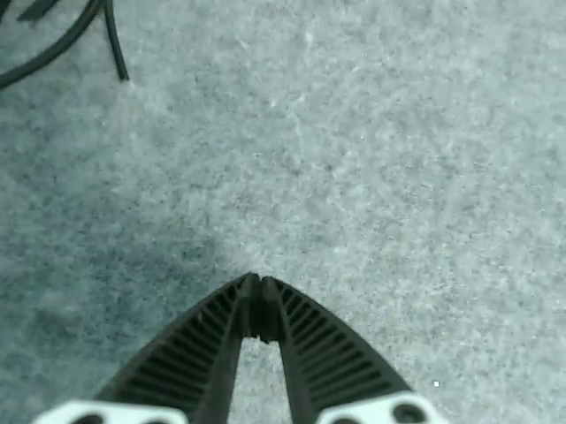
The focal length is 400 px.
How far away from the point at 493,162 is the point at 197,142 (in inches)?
5.13

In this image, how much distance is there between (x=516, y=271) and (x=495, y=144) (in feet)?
0.19

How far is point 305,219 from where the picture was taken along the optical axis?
0.16 metres

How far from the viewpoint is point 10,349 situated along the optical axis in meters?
0.13

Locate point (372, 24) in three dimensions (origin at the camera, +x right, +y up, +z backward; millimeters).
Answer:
(37, 88, -186)

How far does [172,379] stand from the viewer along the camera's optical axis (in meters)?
0.08

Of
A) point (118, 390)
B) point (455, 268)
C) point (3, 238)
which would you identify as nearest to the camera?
point (118, 390)

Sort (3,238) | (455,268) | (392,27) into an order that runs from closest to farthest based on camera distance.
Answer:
1. (3,238)
2. (455,268)
3. (392,27)

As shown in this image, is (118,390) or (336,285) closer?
(118,390)

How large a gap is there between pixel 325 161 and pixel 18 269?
11.7 centimetres

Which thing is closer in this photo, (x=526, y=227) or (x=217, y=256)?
(x=217, y=256)

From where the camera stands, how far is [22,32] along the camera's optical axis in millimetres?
152

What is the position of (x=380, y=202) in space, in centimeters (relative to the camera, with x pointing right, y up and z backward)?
(3.6, 0.4, -16.5)

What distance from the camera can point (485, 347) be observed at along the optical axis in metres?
0.16

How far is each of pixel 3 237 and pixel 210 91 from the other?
0.09 m

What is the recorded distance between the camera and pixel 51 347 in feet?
0.43

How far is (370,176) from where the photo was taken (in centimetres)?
16.7

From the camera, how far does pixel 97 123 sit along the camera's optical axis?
0.493 ft

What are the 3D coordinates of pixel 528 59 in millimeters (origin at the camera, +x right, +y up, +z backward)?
(118, 77, -200)

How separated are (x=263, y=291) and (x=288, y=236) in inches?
1.55

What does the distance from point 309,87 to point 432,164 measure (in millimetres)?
63

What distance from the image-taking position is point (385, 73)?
0.18 metres

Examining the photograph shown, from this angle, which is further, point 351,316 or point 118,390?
point 351,316
